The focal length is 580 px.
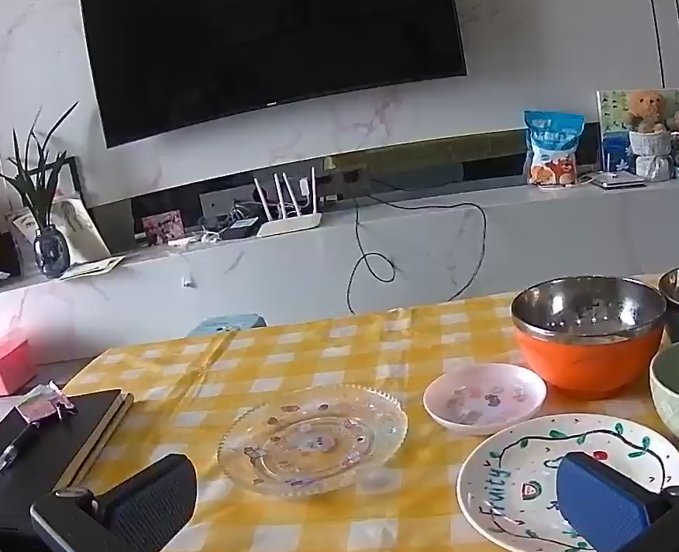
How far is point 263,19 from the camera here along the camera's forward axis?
1.624 m

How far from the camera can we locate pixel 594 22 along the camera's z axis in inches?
62.37

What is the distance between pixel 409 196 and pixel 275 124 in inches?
19.14

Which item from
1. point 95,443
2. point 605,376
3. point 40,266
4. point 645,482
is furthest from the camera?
point 40,266

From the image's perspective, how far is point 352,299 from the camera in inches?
66.07

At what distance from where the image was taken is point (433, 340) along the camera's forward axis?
56.6 cm

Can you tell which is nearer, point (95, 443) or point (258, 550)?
point (258, 550)

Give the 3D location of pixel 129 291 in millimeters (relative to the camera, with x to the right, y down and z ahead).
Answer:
(-668, 42, 1756)

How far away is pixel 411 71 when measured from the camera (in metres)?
1.624

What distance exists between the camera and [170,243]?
1.852m

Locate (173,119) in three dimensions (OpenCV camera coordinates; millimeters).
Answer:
(-531, -503, 1749)

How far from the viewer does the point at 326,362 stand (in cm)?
56.3

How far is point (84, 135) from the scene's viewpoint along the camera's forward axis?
1880 millimetres

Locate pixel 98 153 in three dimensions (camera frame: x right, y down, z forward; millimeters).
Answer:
(-855, -441, 1897)

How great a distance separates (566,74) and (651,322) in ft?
5.043

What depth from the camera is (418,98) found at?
5.681ft

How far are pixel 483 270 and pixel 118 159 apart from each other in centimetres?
127.9

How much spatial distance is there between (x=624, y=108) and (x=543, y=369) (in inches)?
61.44

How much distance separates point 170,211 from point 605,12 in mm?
1602

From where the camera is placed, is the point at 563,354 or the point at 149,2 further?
the point at 149,2

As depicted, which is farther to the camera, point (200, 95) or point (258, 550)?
point (200, 95)

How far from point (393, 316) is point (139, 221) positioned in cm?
158.7

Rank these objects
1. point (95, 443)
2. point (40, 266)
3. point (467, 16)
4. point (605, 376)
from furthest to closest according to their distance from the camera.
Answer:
1. point (40, 266)
2. point (467, 16)
3. point (95, 443)
4. point (605, 376)
